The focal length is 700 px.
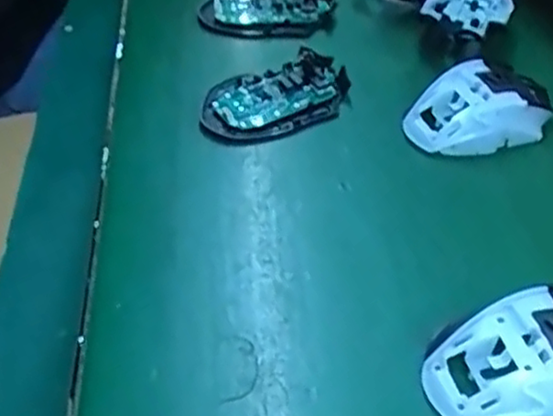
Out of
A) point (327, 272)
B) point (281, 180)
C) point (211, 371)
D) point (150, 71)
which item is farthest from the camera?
point (150, 71)

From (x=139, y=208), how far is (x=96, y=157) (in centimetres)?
5.5

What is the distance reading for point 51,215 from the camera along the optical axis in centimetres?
43.2

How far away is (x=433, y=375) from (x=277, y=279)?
10.4 centimetres

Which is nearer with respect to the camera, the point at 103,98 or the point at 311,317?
the point at 311,317

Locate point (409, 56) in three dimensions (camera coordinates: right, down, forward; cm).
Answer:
(11.0, -12.5, 57.1)

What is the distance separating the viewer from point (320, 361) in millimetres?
369

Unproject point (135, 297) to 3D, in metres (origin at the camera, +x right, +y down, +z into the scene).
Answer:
(-0.080, 0.050, 0.396)

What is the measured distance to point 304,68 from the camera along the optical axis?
20.57 inches

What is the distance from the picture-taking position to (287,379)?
14.20 inches

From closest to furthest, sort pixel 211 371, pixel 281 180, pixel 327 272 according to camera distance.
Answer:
1. pixel 211 371
2. pixel 327 272
3. pixel 281 180

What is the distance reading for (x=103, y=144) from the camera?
481 mm

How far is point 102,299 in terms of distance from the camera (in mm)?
399

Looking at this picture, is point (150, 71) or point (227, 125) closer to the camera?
point (227, 125)

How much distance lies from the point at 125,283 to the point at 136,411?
0.277 feet

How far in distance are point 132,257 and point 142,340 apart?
63mm

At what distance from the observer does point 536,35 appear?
592mm

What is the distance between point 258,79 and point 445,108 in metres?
0.138

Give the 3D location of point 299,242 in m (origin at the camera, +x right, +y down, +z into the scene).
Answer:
(0.014, 0.021, 0.427)

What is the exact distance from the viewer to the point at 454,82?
19.13 inches

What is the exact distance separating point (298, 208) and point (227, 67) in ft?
0.486

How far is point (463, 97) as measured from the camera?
0.481 meters

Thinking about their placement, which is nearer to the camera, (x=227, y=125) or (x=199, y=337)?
(x=199, y=337)
